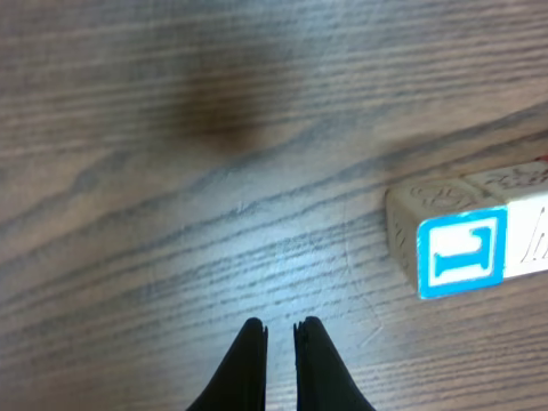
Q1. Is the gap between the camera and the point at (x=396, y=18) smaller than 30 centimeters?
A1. yep

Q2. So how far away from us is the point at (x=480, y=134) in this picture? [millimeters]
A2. 137 millimeters or so.

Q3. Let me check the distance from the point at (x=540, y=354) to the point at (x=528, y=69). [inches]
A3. Somewhere around 5.5 inches.

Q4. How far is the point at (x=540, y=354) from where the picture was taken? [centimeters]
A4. Approximately 18.2 centimeters.

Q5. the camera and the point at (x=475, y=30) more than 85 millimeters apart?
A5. yep

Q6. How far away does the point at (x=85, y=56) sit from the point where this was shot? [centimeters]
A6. It's 11.9 centimeters away.

